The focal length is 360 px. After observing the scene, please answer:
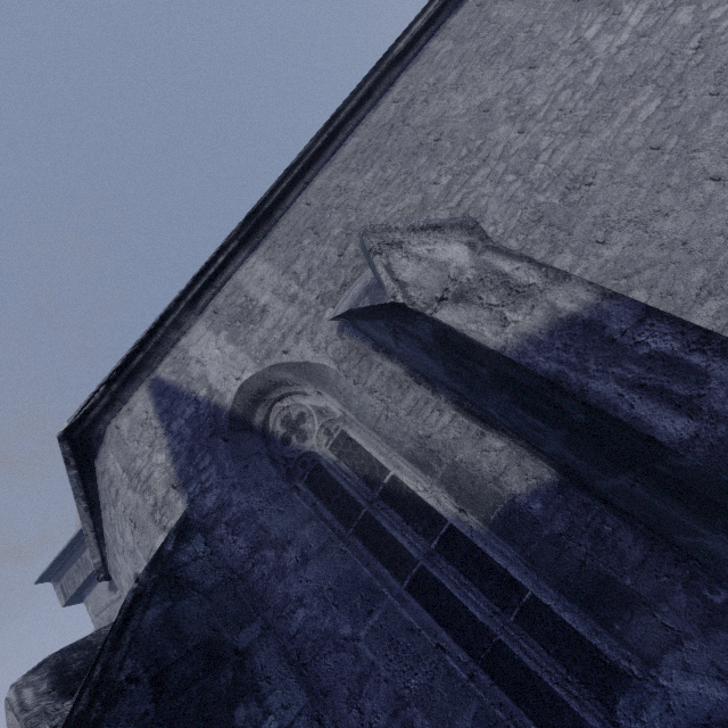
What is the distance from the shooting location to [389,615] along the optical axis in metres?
2.60

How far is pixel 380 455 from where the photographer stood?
3.13 m

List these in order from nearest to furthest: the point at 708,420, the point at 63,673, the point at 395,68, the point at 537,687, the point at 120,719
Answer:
1. the point at 708,420
2. the point at 120,719
3. the point at 63,673
4. the point at 537,687
5. the point at 395,68

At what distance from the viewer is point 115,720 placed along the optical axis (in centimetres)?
193

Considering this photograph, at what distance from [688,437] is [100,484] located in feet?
17.0

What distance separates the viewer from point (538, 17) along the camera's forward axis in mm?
4000

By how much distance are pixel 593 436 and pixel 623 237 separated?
2.01 meters

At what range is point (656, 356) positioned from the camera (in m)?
1.43

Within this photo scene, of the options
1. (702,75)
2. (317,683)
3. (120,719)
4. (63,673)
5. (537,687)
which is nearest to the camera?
(120,719)

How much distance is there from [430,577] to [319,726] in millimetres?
1122

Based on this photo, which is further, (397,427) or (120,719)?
(397,427)

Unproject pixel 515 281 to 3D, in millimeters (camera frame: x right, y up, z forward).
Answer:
(728, 396, 1746)

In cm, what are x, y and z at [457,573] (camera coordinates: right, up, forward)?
(68, -152, 264)

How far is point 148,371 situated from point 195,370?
2.08 ft

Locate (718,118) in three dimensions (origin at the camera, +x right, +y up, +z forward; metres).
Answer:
(2.84, 1.97, 2.92)

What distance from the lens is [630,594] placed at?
6.91ft

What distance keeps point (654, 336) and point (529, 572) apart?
1840mm

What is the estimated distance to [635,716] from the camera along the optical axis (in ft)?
6.79

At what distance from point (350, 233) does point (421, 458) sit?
2.38 metres

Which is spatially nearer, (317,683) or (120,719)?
(120,719)

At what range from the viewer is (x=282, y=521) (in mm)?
3020

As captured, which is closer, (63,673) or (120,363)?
(63,673)

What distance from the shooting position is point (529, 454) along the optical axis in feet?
8.28
